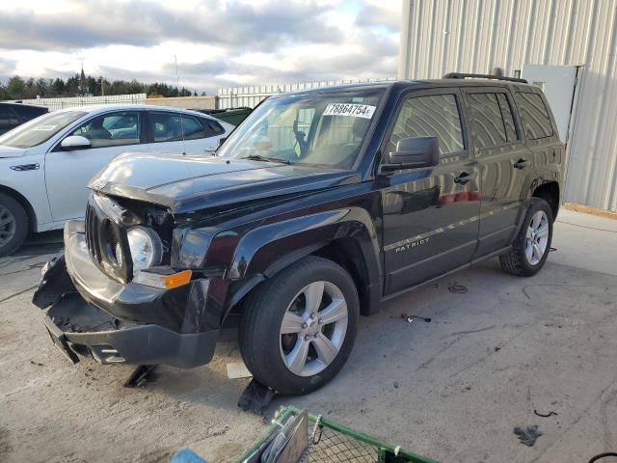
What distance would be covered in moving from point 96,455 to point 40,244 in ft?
15.2

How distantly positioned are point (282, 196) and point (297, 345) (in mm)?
881

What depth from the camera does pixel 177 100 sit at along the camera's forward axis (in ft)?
55.0

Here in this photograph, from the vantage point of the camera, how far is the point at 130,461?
2.53 metres

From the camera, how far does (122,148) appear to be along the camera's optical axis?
6.60 meters

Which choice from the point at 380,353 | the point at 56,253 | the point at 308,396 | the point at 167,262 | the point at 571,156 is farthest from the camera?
the point at 571,156

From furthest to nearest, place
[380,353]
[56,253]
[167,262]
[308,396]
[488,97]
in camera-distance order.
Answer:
[56,253] > [488,97] > [380,353] > [308,396] > [167,262]

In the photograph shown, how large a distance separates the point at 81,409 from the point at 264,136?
2306 mm

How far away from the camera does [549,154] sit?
5.06 meters

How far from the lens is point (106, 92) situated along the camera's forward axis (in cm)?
5778

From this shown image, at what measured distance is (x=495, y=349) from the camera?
369 cm

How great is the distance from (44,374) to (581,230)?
23.7 feet

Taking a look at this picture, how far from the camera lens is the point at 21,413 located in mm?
2945

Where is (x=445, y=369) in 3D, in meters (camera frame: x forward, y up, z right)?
(3.40, -0.93, 0.93)

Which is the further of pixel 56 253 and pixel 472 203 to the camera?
pixel 56 253

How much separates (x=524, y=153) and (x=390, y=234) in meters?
2.07

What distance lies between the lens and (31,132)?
6379 millimetres

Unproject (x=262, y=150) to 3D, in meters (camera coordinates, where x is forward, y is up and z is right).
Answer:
(3.85, 0.61, -0.35)

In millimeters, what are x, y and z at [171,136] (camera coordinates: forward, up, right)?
(7148, 1347, -1948)

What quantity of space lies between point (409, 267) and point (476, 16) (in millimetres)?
7780

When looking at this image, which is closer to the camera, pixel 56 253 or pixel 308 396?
pixel 308 396

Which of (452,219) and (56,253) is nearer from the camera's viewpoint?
(452,219)

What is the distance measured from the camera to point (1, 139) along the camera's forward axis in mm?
6500
